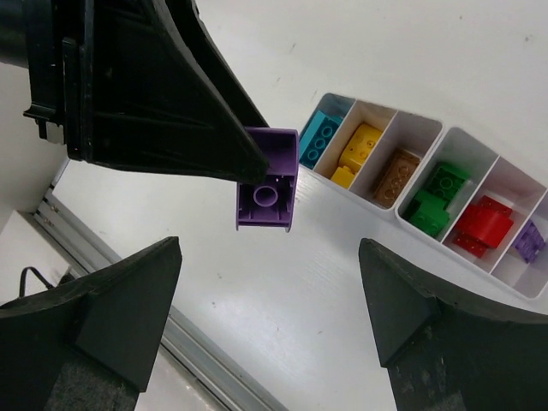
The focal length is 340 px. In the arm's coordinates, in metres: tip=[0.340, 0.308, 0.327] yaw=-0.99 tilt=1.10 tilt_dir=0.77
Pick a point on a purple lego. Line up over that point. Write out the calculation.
Purple lego: pixel (263, 205)
Where the gripper would land: (360, 260)
Offset right in the picture ≈ -0.014 m
Offset up in the picture ≈ 0.024 m
Picture right, in the arm's axes = (cos(yaw), sin(yaw)) = (cos(-0.99), sin(-0.99)) = (0.549, -0.836)
Picture up, in the arm's axes = (-sin(yaw), cos(yaw)) = (0.836, 0.549)
Move = offset right × picture right + offset up × picture up = -0.014 × (0.549, -0.836) + 0.024 × (0.836, 0.549) = (0.012, 0.025) m
Target = tip + move = (0.340, 0.308) + (0.012, 0.025) = (0.352, 0.333) m
Length of the move = √(0.012² + 0.025²) = 0.028 m
Lined up already (within 0.02 m)? 0.028 ≥ 0.02, so no
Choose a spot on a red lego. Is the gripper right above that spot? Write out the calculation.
Red lego: pixel (488, 226)
Where the gripper would land: (360, 260)
Offset right in the picture ≈ 0.135 m
Offset up in the picture ≈ 0.031 m
Picture right, in the arm's axes = (cos(yaw), sin(yaw)) = (cos(-0.99), sin(-0.99)) = (0.549, -0.836)
Picture up, in the arm's axes = (-sin(yaw), cos(yaw)) = (0.836, 0.549)
Move = offset right × picture right + offset up × picture up = 0.135 × (0.549, -0.836) + 0.031 × (0.836, 0.549) = (0.100, -0.096) m
Target = tip + move = (0.340, 0.308) + (0.100, -0.096) = (0.440, 0.212) m
Length of the move = √(0.100² + (-0.096)²) = 0.139 m
Lined up (within 0.02 m)? 0.139 ≥ 0.02, so no
